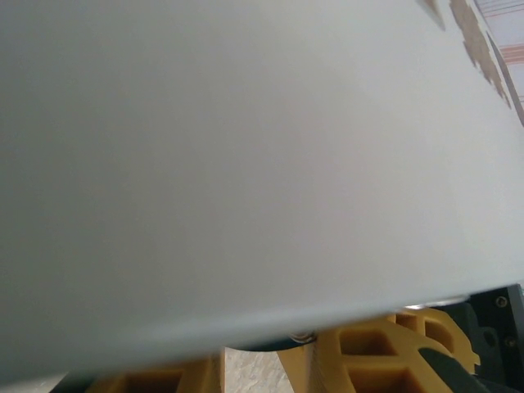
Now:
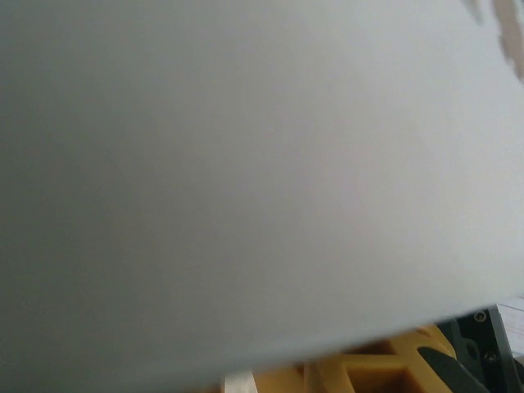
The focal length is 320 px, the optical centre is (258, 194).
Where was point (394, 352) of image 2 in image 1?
on the gripper
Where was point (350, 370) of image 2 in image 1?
on the gripper
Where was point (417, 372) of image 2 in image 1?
on the gripper
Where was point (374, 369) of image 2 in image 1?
on the gripper
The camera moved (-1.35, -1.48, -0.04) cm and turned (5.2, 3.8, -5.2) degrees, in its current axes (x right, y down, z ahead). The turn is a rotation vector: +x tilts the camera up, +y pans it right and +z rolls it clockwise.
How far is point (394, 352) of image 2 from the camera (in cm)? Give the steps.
Match in image 1: it moves with the camera, so can't triangulate
Estimated depth: about 6.1 cm
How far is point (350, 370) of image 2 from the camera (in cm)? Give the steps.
Match in image 1: it moves with the camera, so can't triangulate
Estimated depth: about 5.7 cm
